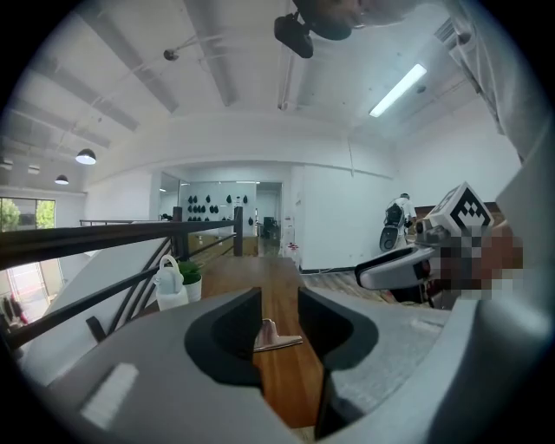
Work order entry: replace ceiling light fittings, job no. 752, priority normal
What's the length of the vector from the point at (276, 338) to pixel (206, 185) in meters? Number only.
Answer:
4.78
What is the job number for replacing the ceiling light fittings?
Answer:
Job no. 752
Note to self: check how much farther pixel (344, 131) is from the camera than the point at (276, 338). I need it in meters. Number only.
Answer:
2.09
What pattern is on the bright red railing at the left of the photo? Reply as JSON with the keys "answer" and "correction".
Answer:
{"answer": null, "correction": "The railing at the left is black or dark, not bright red, and it shows no clear pattern."}
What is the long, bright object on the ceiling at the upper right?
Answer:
A fluorescent-style light
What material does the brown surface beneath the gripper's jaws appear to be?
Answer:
Wood
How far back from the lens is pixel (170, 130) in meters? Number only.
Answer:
2.18
